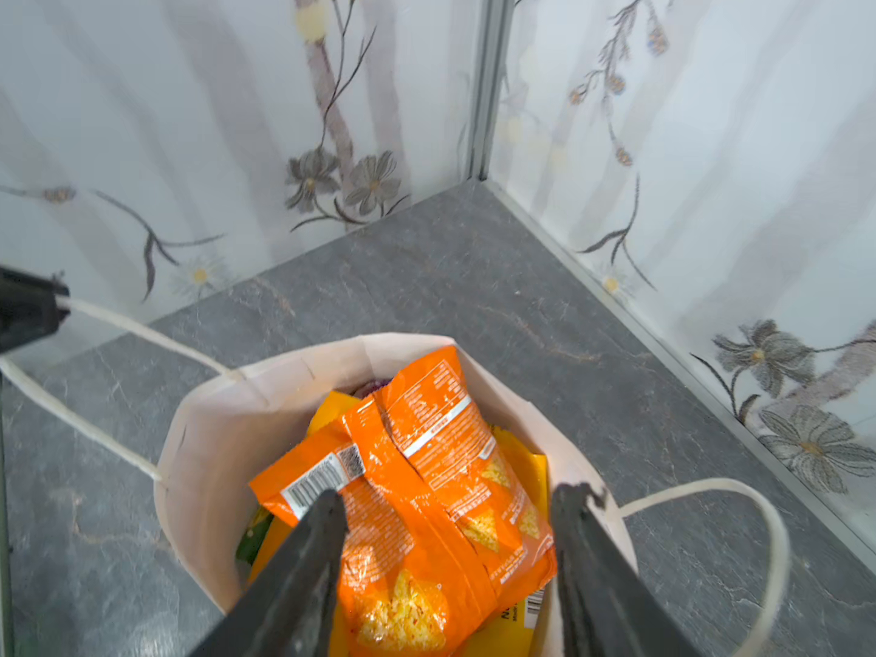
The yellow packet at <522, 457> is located 17cm from the end effector's fingertips.
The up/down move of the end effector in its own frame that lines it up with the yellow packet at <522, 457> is 11cm down.
